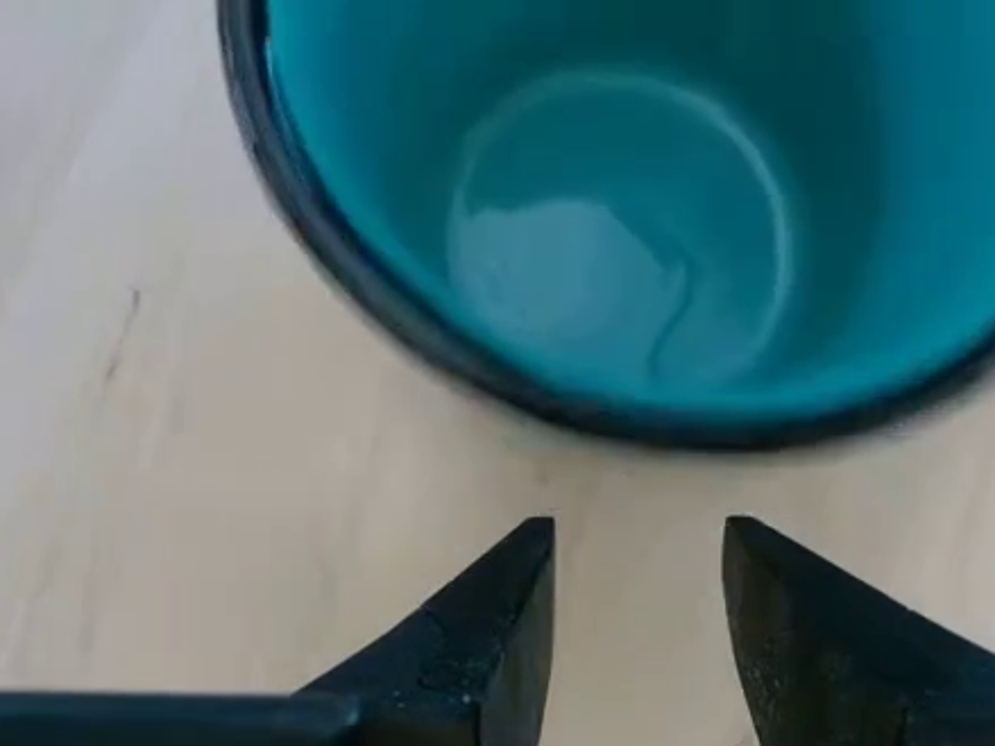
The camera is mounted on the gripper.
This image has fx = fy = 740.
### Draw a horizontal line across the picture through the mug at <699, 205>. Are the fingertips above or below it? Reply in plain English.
In the picture, the fingertips are below the mug at <699, 205>.

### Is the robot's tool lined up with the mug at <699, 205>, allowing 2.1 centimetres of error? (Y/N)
N

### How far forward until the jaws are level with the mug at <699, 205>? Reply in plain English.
The gripper's remaining advance to be level with the mug at <699, 205> is 8.1 centimetres.

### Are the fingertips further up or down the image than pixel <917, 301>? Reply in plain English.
The fingertips are further down in the image.

